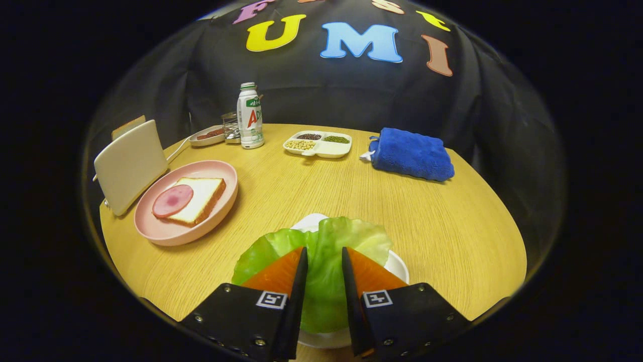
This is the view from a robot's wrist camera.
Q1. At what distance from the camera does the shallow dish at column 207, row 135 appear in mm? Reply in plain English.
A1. Roughly 471 millimetres from the viewpoint.

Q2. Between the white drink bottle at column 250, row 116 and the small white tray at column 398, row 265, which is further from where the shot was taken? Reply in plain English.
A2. Farther: the white drink bottle

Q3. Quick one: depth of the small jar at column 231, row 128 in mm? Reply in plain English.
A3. About 404 millimetres from the camera.

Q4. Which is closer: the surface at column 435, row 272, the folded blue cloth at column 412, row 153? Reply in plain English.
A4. The surface at column 435, row 272, by the look of it.

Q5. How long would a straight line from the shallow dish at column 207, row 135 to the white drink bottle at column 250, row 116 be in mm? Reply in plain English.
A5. It comes to 296 millimetres.

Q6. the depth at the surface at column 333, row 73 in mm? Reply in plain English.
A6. 501 millimetres or so.

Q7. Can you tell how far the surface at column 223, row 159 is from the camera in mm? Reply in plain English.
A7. I'd say 354 millimetres.

